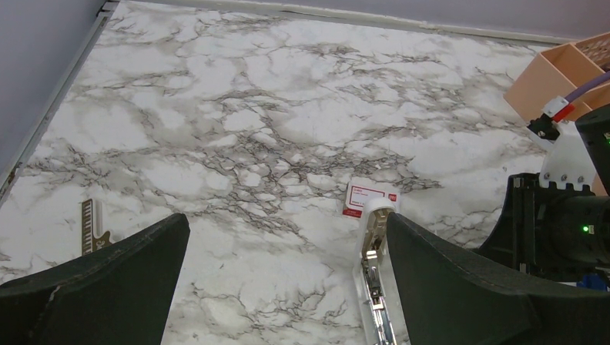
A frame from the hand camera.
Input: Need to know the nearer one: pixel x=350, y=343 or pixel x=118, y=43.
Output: It's pixel x=350, y=343.
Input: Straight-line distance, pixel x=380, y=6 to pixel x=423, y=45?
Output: It comes to 11.7 cm.
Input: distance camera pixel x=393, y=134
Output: Depth: 49.2 cm.
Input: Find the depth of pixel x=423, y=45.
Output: Approximately 60.0 cm.
